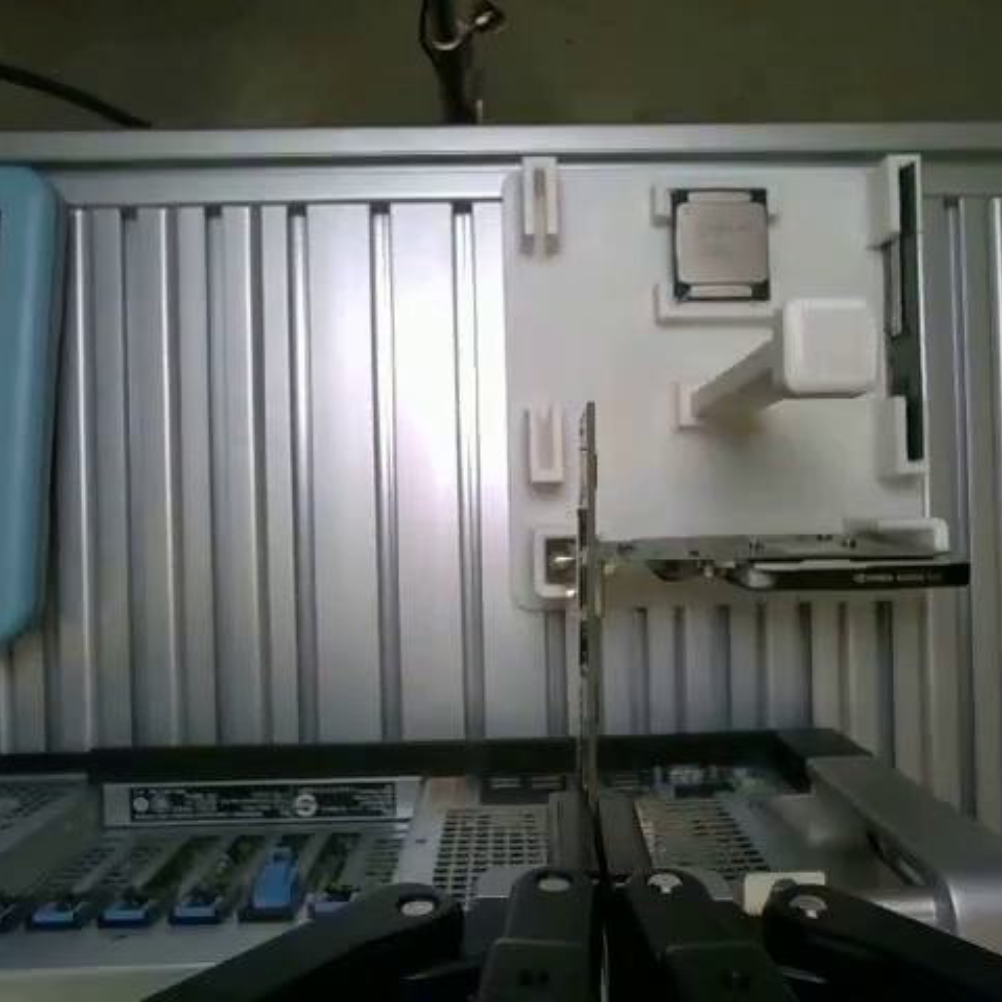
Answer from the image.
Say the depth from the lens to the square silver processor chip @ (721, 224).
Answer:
0.376 m
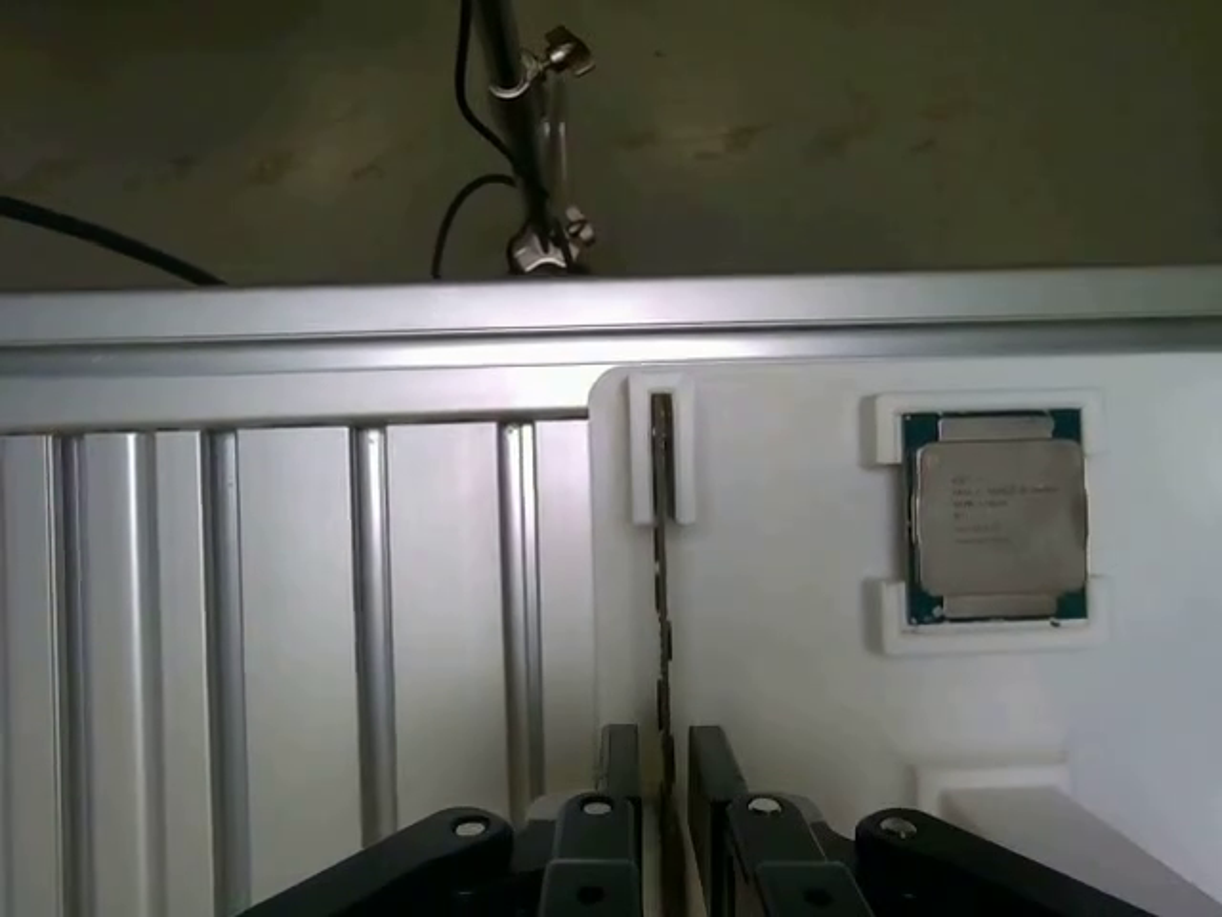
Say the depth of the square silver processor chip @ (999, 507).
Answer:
0.182 m
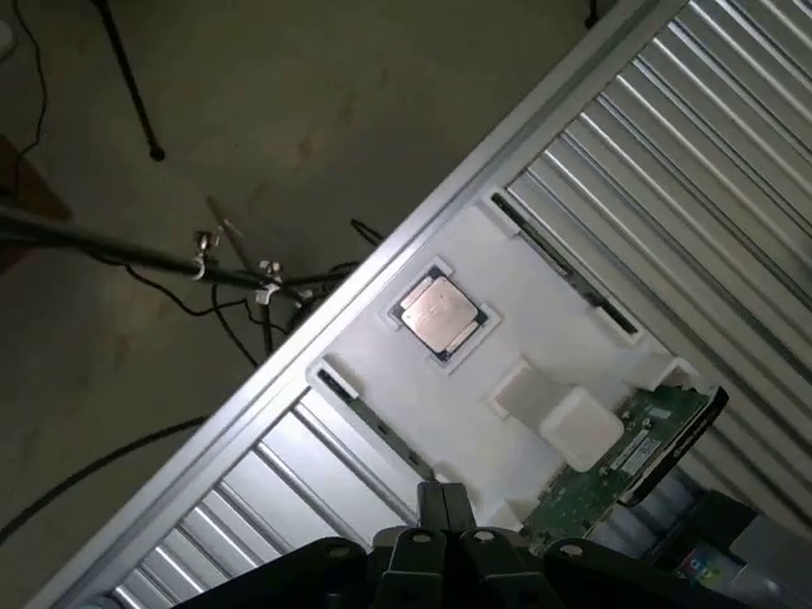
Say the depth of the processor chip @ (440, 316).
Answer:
0.344 m
